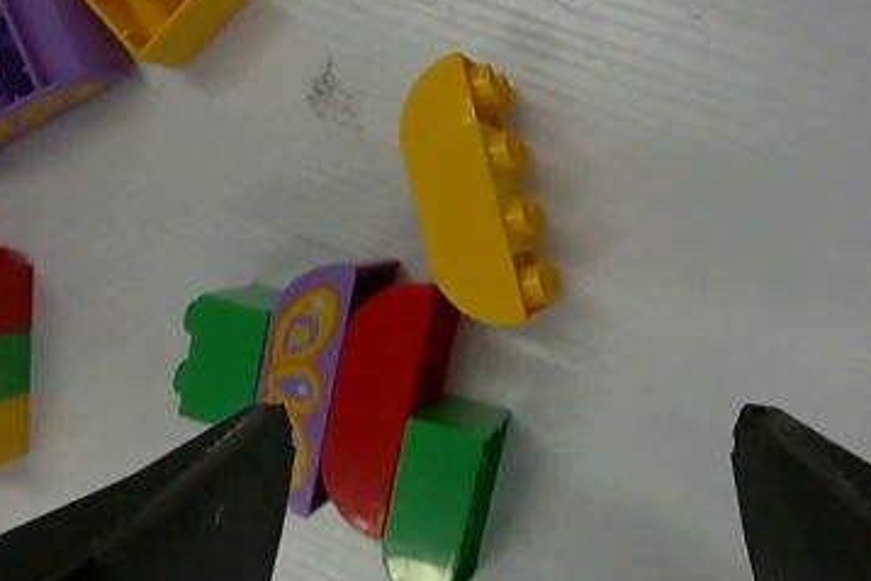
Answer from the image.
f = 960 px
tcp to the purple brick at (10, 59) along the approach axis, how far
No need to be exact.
129mm
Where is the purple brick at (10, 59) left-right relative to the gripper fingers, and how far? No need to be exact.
132mm to the left
